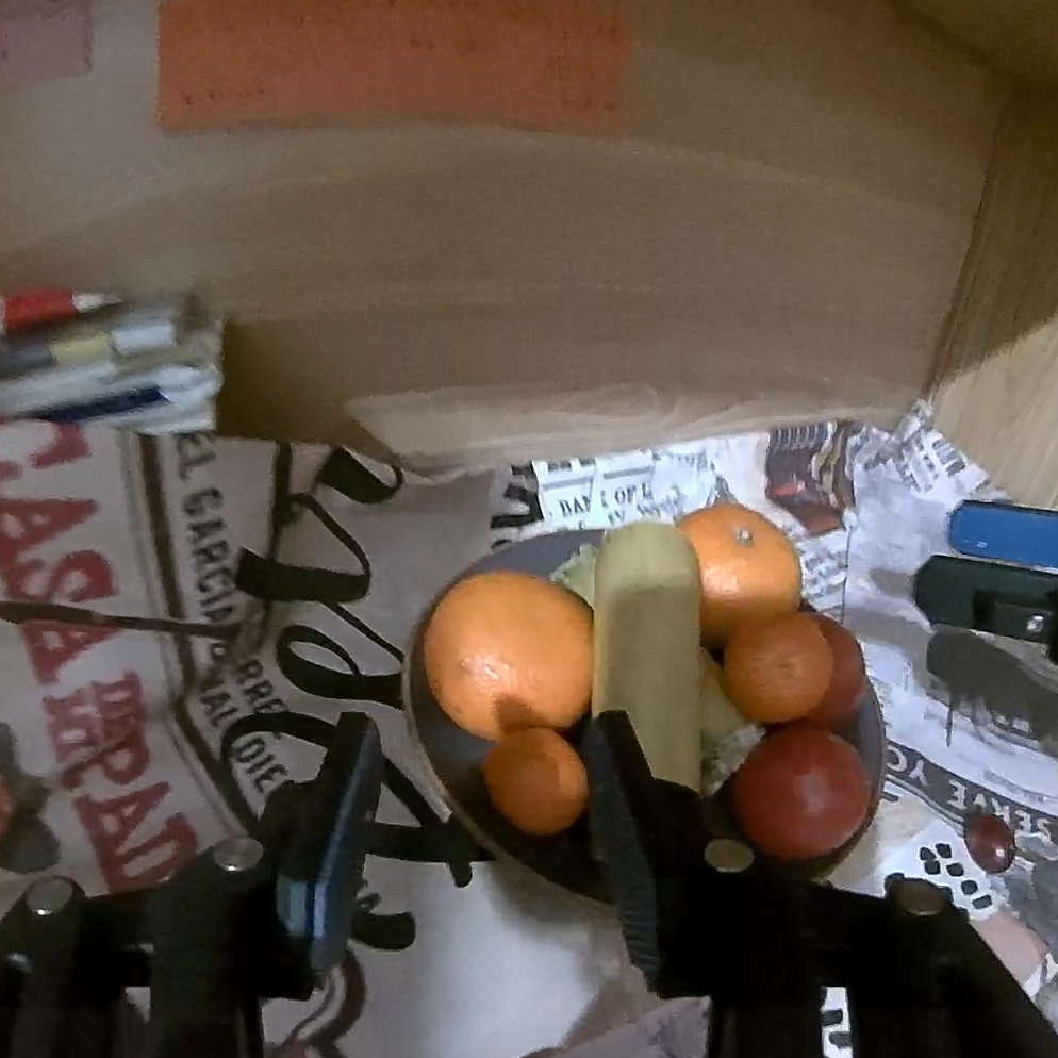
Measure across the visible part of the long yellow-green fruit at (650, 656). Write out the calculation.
True size ≈ 3.3 cm
Edge pixels: (593, 656), (698, 656)
Size in the image = 698 - 593 = 105 px
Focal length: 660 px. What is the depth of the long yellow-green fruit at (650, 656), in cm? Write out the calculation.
Depth = focal length · true size / size in the image = 660 · 3.3 / 105 = 20.7 cm
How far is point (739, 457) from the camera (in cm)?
39.8
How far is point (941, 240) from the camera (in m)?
0.343
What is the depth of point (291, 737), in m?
0.228
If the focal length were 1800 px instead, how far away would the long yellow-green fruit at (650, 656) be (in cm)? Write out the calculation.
Depth = focal length · true size / size in the image = 1800 · 3.3 / 105 = 56.6 cm
